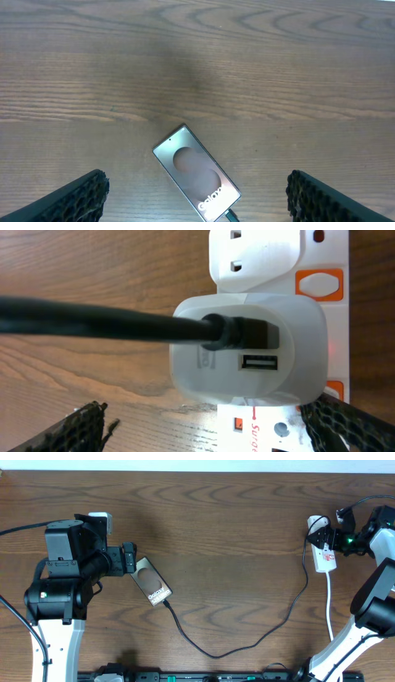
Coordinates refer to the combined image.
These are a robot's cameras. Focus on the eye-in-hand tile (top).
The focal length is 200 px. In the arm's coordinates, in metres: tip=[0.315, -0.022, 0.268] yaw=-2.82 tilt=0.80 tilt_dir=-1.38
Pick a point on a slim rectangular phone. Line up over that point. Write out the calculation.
Slim rectangular phone: pixel (197, 172)
Spot straight below the gripper: (177, 181)
Gap right in the picture ~ 0.034 m
Gap up in the picture ~ 0.015 m
Picture right, in the arm's axes = (cos(yaw), sin(yaw)) = (cos(-2.82), sin(-2.82)) = (-0.949, -0.316)
Picture up, in the arm's axes = (-sin(yaw), cos(yaw)) = (0.316, -0.949)
Move = gap right * picture right + gap up * picture up = 0.034 * (-0.949, -0.316) + 0.015 * (0.316, -0.949) = (-0.028, -0.025) m
Target = tip + move = (0.315, -0.022) + (-0.028, -0.025) = (0.287, -0.047) m
Length of the move = sqrt((-0.028)**2 + (-0.025)**2) = 0.038 m
Lined up to begin with (within 0.02 m)? 0.038 >= 0.02, so no
